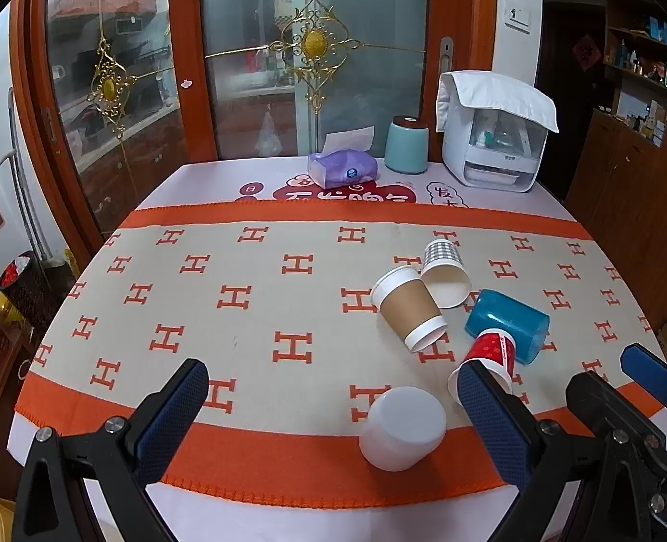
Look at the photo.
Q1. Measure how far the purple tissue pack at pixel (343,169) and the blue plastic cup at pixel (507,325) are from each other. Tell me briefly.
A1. roughly 0.465 metres

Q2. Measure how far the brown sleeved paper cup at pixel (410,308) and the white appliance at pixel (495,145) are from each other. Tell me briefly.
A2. roughly 0.539 metres

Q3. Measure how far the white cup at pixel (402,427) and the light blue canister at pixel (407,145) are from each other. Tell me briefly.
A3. roughly 0.646 metres

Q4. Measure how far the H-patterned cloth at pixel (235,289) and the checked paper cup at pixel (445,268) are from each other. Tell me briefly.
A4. roughly 0.291 metres

